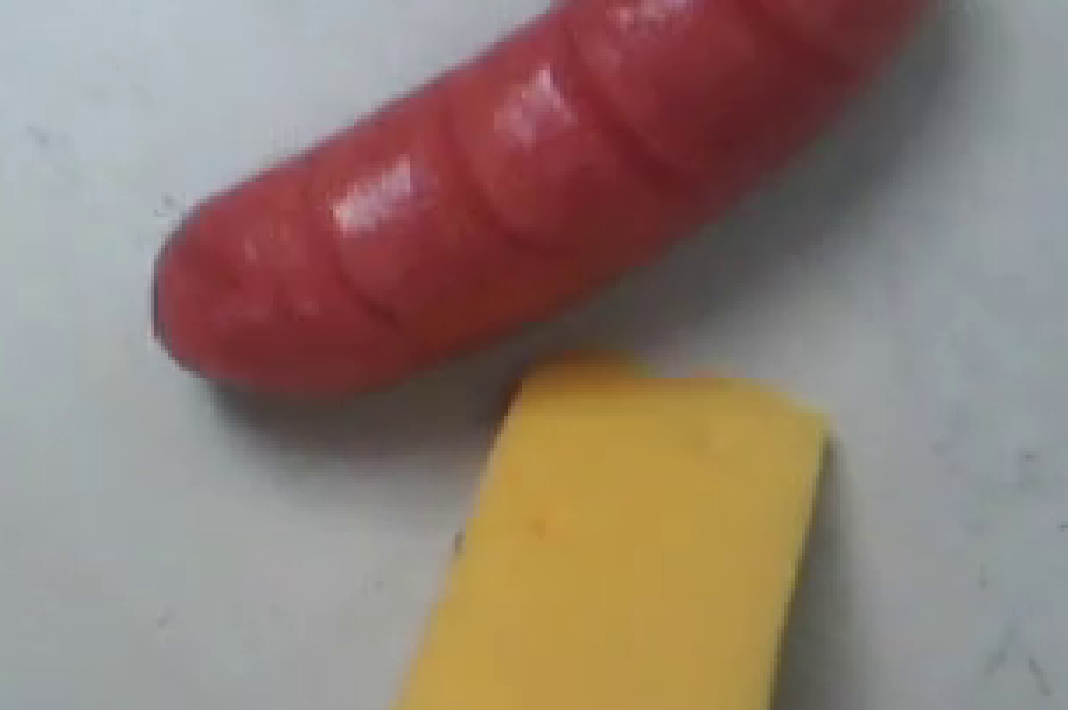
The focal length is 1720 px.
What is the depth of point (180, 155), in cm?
21.1
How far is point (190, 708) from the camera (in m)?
0.199
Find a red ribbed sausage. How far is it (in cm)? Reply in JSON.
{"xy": [558, 159], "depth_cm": 17.6}
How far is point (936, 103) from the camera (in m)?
0.197
